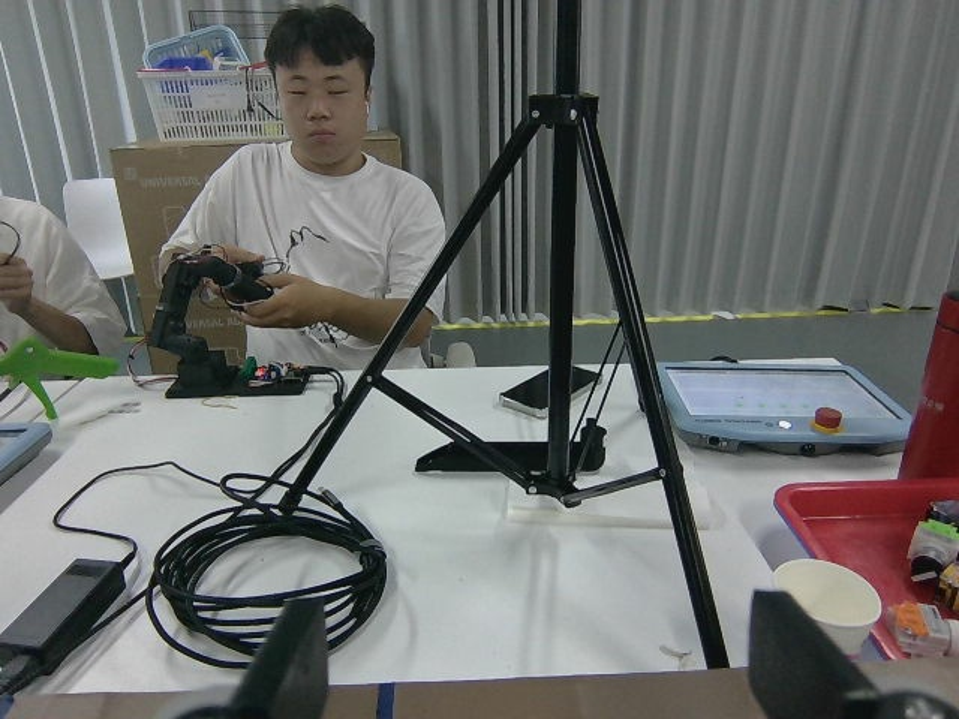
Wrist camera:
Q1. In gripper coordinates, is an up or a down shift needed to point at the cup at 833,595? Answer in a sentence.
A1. Shift down.

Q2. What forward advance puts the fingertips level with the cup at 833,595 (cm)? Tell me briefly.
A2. 33.0cm from the fingertips.

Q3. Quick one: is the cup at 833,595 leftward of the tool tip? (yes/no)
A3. No.

